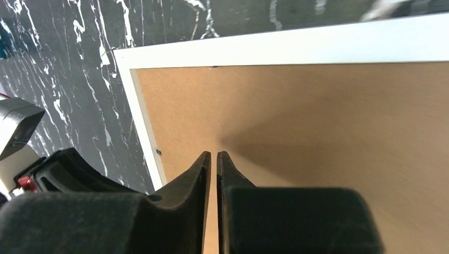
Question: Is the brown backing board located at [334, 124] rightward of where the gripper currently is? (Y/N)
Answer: Y

